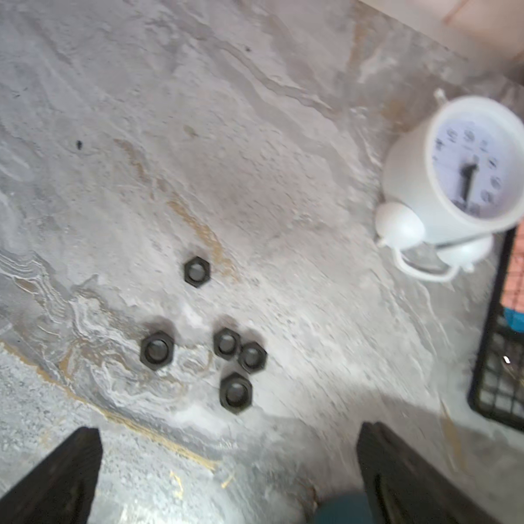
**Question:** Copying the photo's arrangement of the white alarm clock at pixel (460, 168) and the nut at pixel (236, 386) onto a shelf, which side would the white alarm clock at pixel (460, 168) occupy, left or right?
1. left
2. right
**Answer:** 2

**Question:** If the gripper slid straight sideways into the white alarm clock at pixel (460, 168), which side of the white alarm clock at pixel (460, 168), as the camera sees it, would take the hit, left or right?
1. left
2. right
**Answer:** 1

